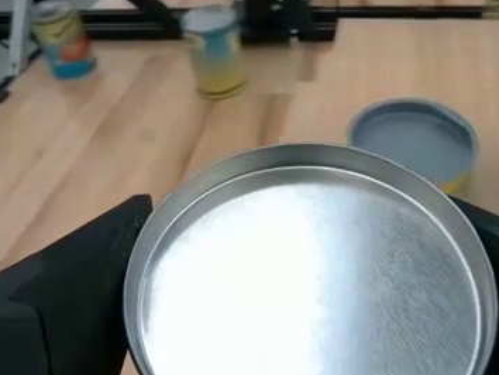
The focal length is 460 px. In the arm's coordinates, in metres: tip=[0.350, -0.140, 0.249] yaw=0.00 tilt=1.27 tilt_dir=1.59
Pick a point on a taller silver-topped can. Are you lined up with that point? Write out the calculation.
Taller silver-topped can: at (307, 265)
Where the gripper would land if it went straight down: (298, 211)
Offset right in the image ≈ 0.001 m
Offset up in the image ≈ -0.017 m
Image right, in the arm's axes = (cos(yaw), sin(yaw)) = (cos(0.00), sin(0.00)) = (1.000, 0.000)
Image up, in the arm's axes = (-sin(yaw), cos(yaw)) = (0.000, 1.000)
Move = offset right × image right + offset up × image up = 0.001 × (1.000, 0.000) + (-0.017) × (0.000, 1.000) = (0.001, -0.017) m
New position = tip + move = (0.350, -0.140) + (0.001, -0.017) = (0.351, -0.157) m
Length of the move = √(0.001² + (-0.017)²) = 0.017 m
Lined up (within 0.02 m)? 0.017 < 0.02, so yes
